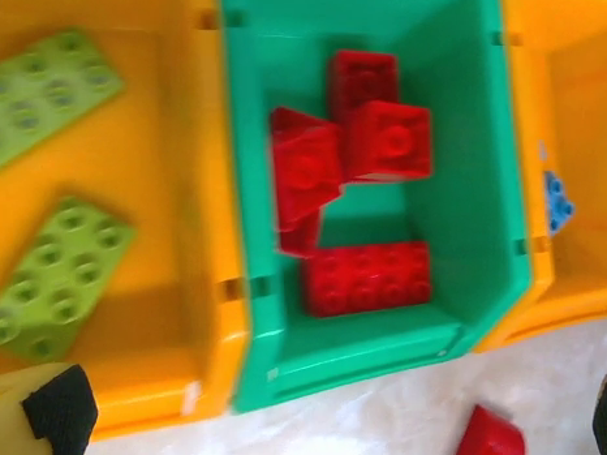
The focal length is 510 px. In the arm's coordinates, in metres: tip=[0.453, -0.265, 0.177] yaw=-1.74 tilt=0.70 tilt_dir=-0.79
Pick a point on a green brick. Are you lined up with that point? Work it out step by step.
Green brick: pixel (3, 111)
Going straight down, the gripper lands at: (232, 334)
Error right in the picture ≈ -0.077 m
Error up in the picture ≈ 0.080 m
Picture right, in the arm's axes = (cos(yaw), sin(yaw)) = (cos(-1.74), sin(-1.74)) = (-0.168, -0.986)
Picture up, in the arm's axes = (-sin(yaw), cos(yaw)) = (0.986, -0.168)
Move = error right × picture right + error up × picture up = -0.077 × (-0.168, -0.986) + 0.080 × (0.986, -0.168) = (0.092, 0.062) m
Goal = tip + move = (0.453, -0.265) + (0.092, 0.062) = (0.545, -0.203) m
Length of the move = √(0.092² + 0.062²) = 0.111 m
Lined up (within 0.02 m)? 0.111 ≥ 0.02, so no
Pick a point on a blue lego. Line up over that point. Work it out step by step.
Blue lego: pixel (562, 209)
Going straight down, the gripper lands at: (232, 334)
Error right in the picture ≈ 0.204 m
Error up in the picture ≈ 0.053 m
Picture right, in the arm's axes = (cos(yaw), sin(yaw)) = (cos(-1.74), sin(-1.74)) = (-0.168, -0.986)
Picture up, in the arm's axes = (-sin(yaw), cos(yaw)) = (0.986, -0.168)
Move = error right × picture right + error up × picture up = 0.204 × (-0.168, -0.986) + 0.053 × (0.986, -0.168) = (0.018, -0.210) m
Goal = tip + move = (0.453, -0.265) + (0.018, -0.210) = (0.471, -0.475) m
Length of the move = √(0.018² + (-0.210)²) = 0.211 m
Lined up before moving (within 0.02 m)? 0.211 ≥ 0.02, so no
